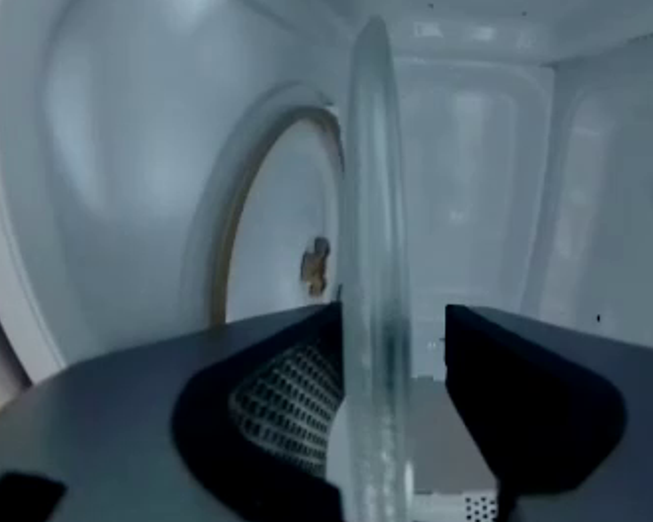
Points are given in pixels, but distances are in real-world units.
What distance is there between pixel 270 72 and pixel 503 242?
0.262m

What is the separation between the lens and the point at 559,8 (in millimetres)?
86

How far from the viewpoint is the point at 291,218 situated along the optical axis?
0.471 feet

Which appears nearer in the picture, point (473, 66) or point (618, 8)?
point (618, 8)

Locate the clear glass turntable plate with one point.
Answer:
(367, 163)

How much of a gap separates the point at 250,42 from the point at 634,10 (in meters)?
0.160

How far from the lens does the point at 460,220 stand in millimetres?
266

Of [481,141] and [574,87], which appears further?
[481,141]

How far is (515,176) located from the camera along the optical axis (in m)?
0.229

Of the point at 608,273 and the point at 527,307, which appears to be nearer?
the point at 608,273

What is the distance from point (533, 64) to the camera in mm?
167

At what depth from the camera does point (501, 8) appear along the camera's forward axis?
4.29 inches

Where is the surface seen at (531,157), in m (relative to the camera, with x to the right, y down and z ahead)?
(0.182, -0.085, 0.215)

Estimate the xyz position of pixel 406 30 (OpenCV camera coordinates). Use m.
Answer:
(0.051, -0.160, 0.163)

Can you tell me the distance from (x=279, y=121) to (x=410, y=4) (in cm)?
11.0

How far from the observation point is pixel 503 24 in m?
0.130

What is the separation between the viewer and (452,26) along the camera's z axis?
5.84 inches

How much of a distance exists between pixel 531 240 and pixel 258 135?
26.9cm
